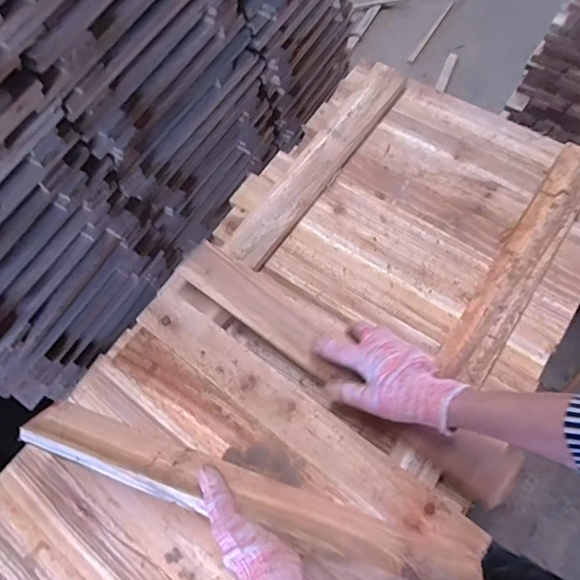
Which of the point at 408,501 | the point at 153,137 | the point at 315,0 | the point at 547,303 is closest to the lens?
the point at 408,501

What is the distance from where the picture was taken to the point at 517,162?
72.8 centimetres

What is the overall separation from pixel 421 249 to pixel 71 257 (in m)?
0.757

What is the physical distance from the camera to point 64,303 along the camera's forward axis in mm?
1072

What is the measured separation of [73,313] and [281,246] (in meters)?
0.667

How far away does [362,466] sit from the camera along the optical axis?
545mm

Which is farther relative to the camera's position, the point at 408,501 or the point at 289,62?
the point at 289,62

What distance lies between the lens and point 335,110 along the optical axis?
30.68 inches

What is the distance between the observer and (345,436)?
0.559 m

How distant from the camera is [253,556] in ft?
1.441

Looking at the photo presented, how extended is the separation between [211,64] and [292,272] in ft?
2.310

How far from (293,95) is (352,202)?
92.4 cm

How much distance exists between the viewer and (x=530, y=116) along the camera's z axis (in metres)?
1.143

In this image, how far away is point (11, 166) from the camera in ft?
2.517

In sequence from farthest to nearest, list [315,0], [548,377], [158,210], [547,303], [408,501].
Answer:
[548,377], [315,0], [158,210], [547,303], [408,501]

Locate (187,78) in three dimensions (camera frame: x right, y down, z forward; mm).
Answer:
(-236, -492, 1060)

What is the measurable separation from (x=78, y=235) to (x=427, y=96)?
76.4 cm

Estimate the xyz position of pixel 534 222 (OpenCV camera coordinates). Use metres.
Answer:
(0.354, -0.098, 0.666)

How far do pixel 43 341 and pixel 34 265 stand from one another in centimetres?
20.9

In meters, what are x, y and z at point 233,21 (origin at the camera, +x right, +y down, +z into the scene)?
(-0.135, -0.646, 1.092)

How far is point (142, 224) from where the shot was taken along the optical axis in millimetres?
1180

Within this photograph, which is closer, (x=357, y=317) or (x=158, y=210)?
(x=357, y=317)
